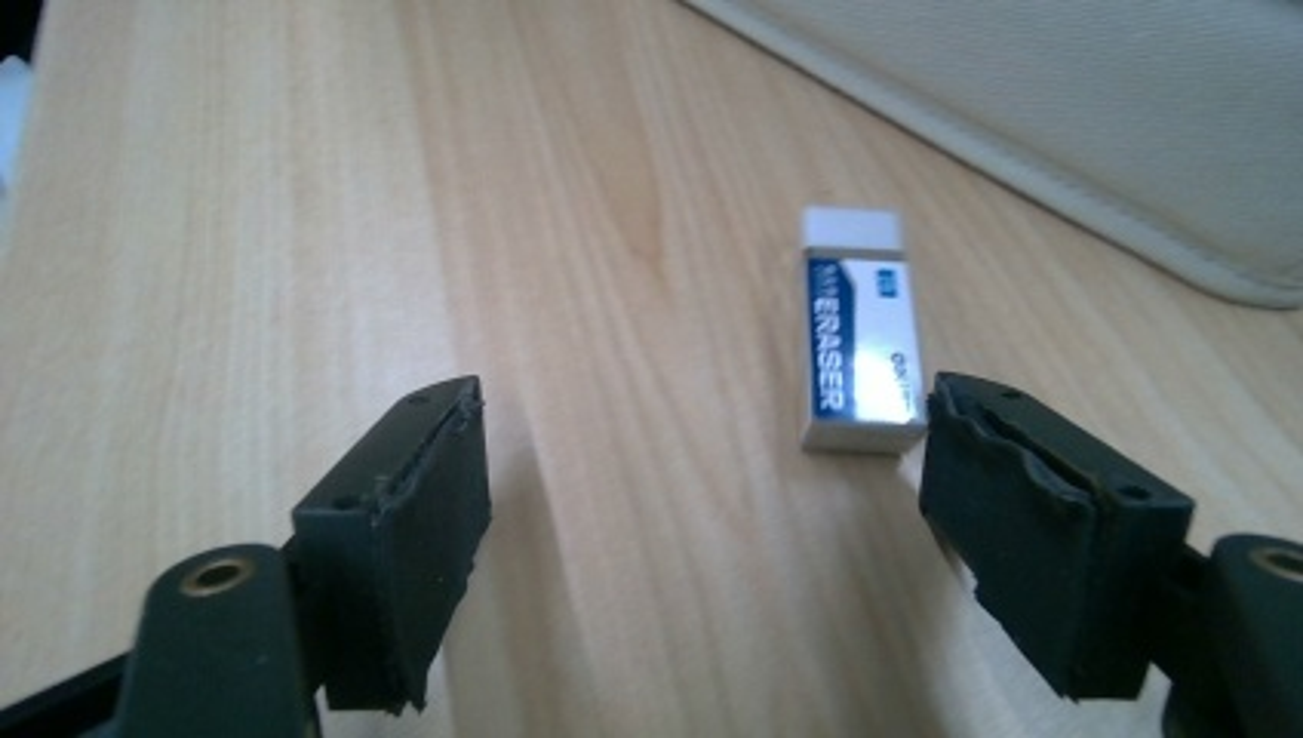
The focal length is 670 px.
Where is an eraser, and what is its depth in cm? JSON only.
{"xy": [865, 416], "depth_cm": 10.0}
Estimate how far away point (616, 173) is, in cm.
13.8
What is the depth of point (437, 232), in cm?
13.0
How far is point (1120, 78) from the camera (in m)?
0.109
